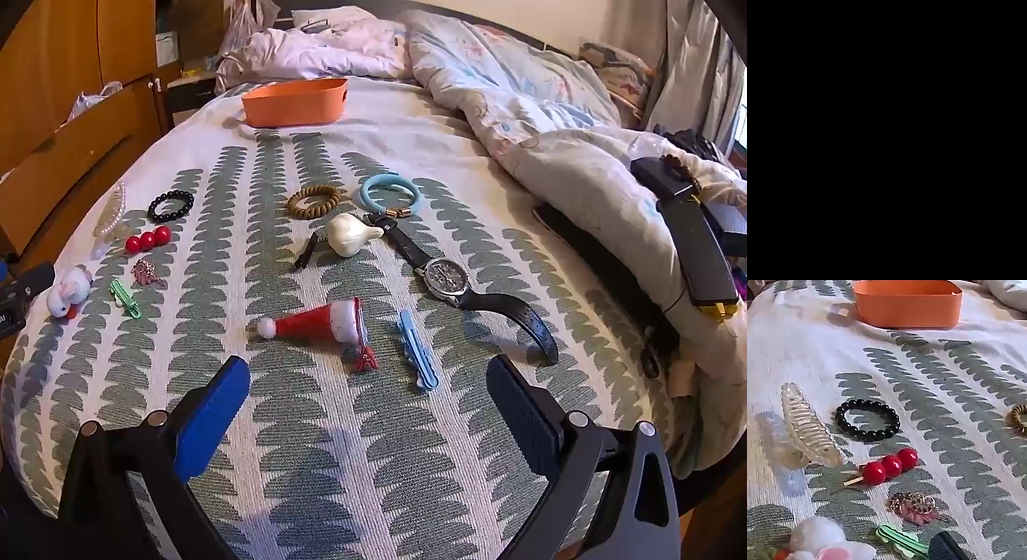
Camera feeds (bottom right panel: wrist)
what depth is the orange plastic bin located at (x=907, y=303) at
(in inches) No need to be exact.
around 19 in
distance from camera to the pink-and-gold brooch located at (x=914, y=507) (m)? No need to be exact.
around 0.22 m
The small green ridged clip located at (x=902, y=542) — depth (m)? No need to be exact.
around 0.19 m
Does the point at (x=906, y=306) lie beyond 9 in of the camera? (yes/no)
yes
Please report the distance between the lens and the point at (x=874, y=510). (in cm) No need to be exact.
around 22 cm
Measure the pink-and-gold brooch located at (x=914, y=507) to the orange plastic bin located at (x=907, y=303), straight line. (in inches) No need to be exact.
around 15 in
